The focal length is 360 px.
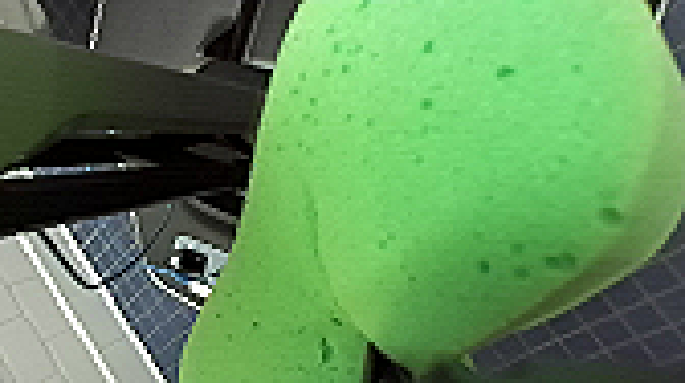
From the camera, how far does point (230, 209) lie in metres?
0.436

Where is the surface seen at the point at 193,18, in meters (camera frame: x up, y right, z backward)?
(0.225, -0.177, -0.452)

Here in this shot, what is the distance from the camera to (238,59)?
45.1 centimetres

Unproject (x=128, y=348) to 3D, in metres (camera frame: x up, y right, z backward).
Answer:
(-0.413, -0.548, -0.950)

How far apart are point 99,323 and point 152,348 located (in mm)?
152

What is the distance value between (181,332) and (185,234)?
1.921ft

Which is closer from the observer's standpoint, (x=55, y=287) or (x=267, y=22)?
(x=267, y=22)

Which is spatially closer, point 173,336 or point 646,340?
point 646,340

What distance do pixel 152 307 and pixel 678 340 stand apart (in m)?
1.114

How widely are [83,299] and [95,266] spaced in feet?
0.395

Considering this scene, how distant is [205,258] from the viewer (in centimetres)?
45.5

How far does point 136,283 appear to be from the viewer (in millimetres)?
941

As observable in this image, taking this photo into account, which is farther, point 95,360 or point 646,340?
point 95,360

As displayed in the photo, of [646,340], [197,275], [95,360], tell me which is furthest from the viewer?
[95,360]

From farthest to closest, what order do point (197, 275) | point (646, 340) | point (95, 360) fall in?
point (95, 360), point (646, 340), point (197, 275)

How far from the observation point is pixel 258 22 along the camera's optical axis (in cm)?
46.6

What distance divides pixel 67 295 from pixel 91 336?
0.128 m

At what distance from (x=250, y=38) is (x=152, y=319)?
2.660 feet

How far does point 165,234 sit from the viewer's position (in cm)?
47.7

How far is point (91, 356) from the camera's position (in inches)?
34.95

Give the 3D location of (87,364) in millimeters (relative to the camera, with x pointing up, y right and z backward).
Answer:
(-420, -605, -872)

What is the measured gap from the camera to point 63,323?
2.905 ft

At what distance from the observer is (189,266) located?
0.461 meters
